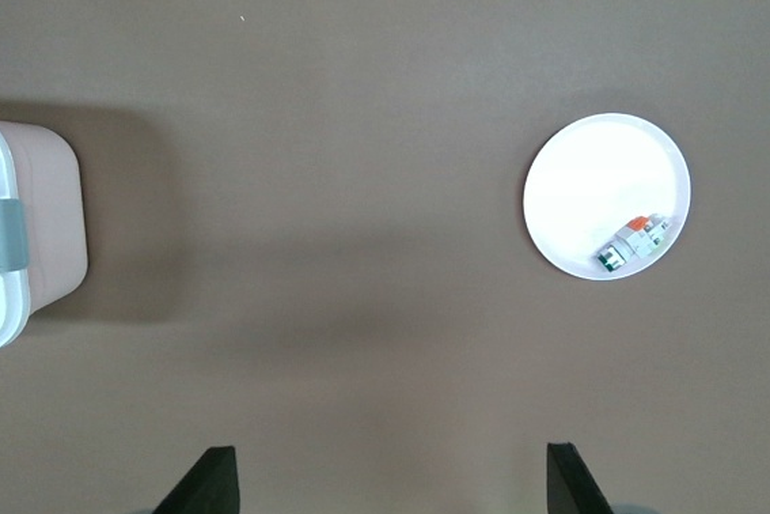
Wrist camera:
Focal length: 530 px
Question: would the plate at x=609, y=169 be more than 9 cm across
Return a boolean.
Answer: true

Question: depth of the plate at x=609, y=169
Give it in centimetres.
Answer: approx. 58.7 cm

